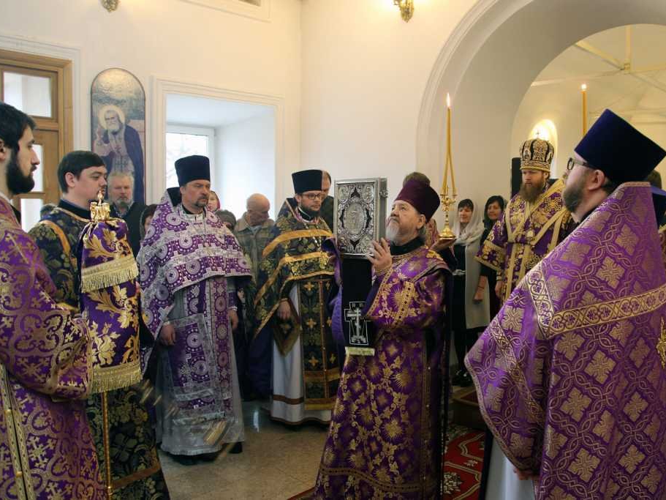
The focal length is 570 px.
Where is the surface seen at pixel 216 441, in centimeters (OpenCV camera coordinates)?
(-80, 130, 387)

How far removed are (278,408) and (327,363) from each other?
21.3 inches

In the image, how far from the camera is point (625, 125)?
1.79 meters

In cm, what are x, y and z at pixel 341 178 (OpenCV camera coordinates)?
(10, -87, 686)

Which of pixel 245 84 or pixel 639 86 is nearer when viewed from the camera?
pixel 245 84

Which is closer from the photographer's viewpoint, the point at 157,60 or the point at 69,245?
the point at 69,245

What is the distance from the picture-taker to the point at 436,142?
5941 millimetres

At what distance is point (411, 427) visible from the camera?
273 cm

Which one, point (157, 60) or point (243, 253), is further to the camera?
point (157, 60)

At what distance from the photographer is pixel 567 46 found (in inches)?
232

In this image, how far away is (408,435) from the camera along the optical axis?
107 inches

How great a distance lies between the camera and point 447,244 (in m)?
2.86

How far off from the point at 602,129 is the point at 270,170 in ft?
19.6

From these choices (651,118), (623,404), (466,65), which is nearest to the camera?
(623,404)

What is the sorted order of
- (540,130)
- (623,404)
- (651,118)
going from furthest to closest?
(651,118), (540,130), (623,404)

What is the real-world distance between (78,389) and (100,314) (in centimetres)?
31

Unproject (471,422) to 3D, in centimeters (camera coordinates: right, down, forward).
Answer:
(104, 128, 420)

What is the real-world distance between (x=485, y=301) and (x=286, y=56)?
4058 mm

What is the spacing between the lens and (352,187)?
2635 millimetres

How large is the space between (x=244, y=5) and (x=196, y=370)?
4.72 meters

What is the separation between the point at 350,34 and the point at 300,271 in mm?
3501

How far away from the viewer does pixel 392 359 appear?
9.11 feet

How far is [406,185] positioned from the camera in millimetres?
2911
